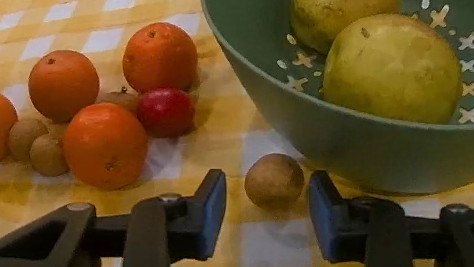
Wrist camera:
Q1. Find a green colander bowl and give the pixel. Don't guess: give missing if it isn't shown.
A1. (415, 151)

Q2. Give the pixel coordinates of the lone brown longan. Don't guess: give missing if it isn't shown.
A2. (274, 181)

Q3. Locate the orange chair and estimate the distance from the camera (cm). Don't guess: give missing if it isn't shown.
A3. missing

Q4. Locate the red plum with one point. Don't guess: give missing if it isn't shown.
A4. (166, 112)

